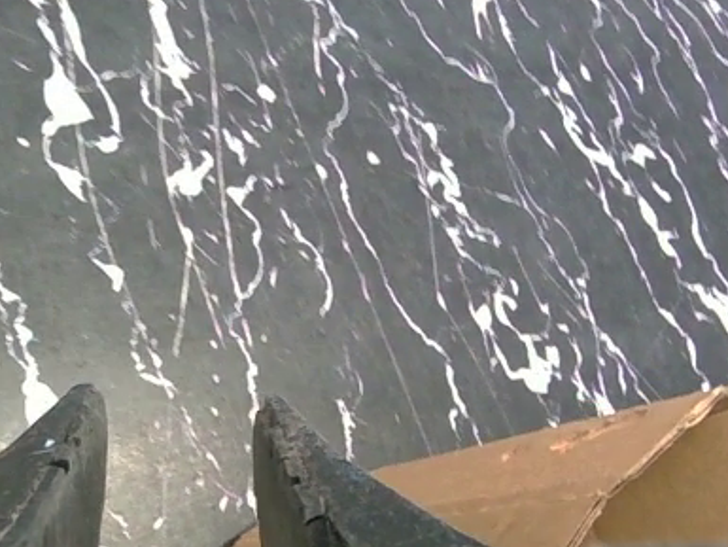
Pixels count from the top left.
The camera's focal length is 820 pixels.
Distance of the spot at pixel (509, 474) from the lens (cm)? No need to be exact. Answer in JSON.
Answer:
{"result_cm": 17}
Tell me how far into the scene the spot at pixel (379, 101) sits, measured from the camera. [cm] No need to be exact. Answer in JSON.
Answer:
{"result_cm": 34}
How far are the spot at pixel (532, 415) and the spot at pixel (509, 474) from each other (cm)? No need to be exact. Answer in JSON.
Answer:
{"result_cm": 15}
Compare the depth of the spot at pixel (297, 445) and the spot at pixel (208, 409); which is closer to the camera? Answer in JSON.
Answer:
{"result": "spot at pixel (297, 445)"}
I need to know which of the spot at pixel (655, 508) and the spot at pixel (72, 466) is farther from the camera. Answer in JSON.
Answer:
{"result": "spot at pixel (655, 508)"}
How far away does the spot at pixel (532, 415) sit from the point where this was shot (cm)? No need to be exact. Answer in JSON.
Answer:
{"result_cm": 32}
